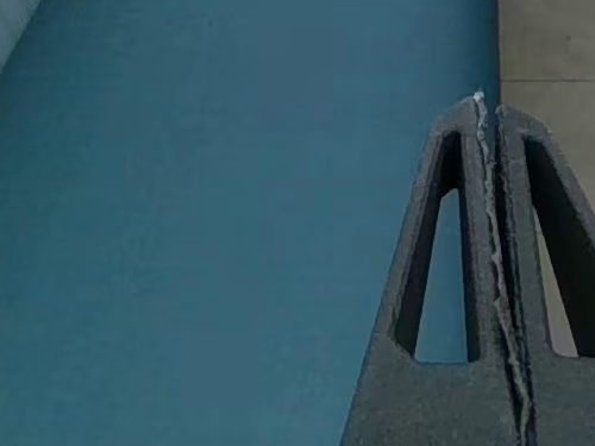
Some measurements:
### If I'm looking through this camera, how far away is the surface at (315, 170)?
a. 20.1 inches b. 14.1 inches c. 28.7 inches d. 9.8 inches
c.

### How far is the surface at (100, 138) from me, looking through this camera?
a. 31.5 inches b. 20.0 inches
a.

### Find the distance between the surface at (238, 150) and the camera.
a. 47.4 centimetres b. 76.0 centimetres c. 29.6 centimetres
b.

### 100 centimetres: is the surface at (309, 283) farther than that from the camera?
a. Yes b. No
b.

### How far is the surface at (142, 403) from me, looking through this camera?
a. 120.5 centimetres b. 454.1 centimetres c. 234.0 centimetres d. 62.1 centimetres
d.

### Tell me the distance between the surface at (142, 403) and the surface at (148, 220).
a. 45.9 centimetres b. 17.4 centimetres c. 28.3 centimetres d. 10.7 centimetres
b.

